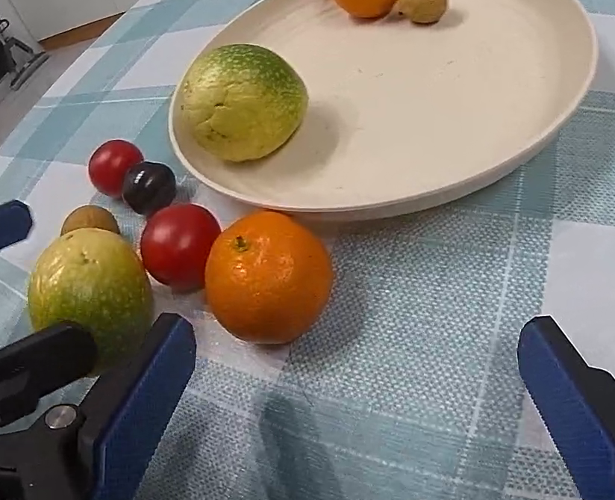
* **depth reading for pixel (598, 298):** 11.8 cm.
* **excess range of pixel (145, 158) relative to pixel (584, 71):** 10.1 cm.
* **pixel (406, 72) z-depth:** 20.0 cm.
